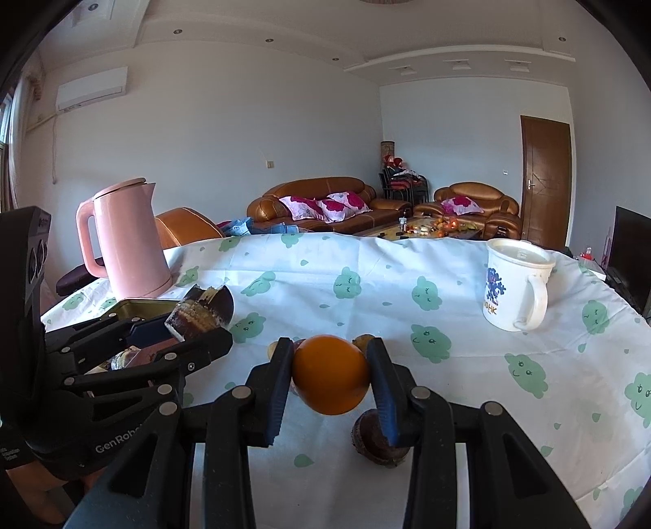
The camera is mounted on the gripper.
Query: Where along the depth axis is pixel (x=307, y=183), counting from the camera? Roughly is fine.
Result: ~3.0 m
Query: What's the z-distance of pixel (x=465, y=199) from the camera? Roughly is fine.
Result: ~2.9 m
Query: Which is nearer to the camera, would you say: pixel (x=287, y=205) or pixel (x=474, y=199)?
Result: pixel (x=287, y=205)
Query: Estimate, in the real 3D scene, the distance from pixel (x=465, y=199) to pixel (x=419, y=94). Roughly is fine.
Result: ~2.2 m
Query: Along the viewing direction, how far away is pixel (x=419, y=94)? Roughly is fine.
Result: ~3.3 m
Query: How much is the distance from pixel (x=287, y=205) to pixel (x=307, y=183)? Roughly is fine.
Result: ~0.6 m
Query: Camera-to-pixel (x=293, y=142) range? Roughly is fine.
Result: ~2.9 m
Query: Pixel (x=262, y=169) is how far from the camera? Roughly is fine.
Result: ~2.7 m
